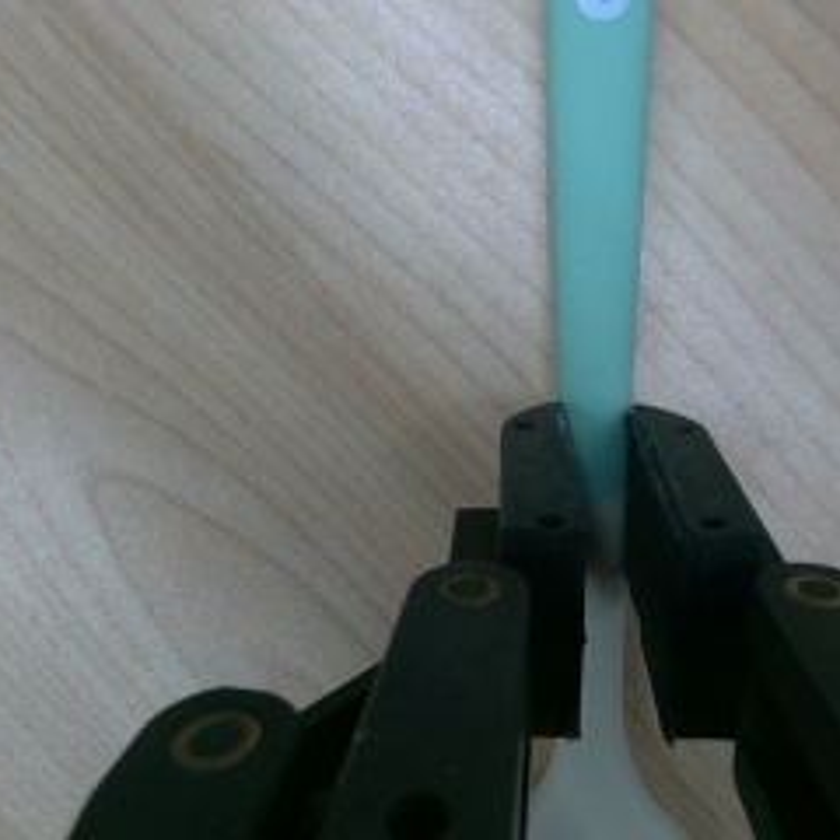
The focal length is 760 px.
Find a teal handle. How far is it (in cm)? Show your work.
Position in the image: (596, 47)
Edge pixels: (554, 253), (638, 253)
Size in the image = 638 - 554 = 84 px
Real size ~ 1.0 cm
Distance from the camera = focal length * real size / size in the image = 760 * 1.0 / 84 = 9.0 cm
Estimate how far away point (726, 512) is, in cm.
7.7
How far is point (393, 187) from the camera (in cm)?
10.9
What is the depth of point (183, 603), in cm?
11.3
